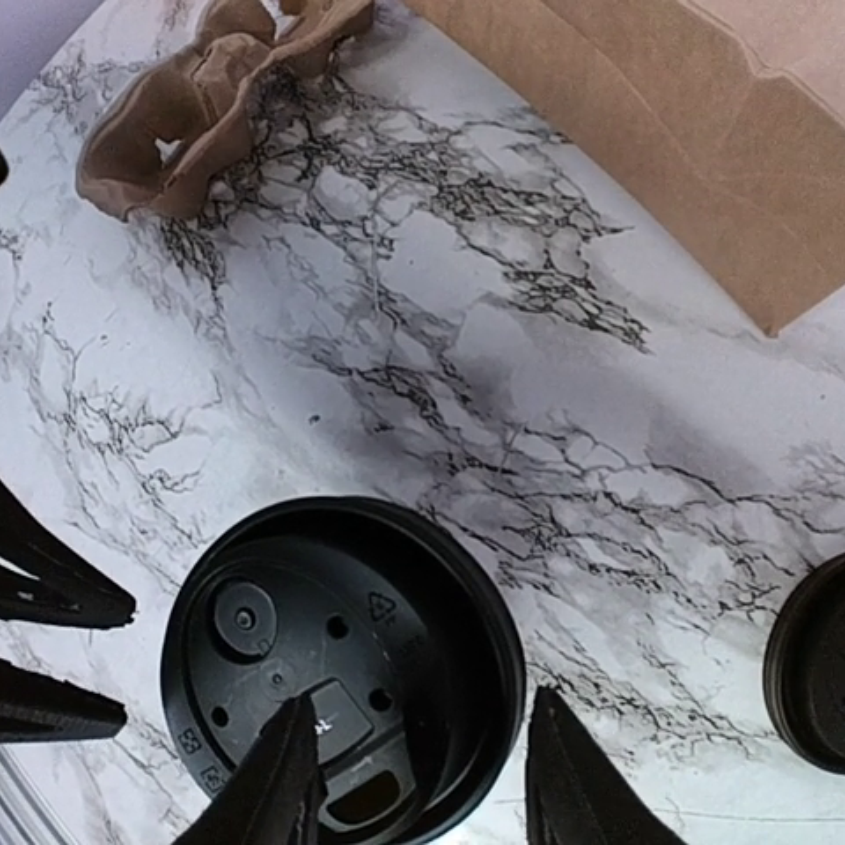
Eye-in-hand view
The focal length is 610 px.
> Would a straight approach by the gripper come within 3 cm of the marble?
yes
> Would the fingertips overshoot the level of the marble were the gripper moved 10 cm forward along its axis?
no
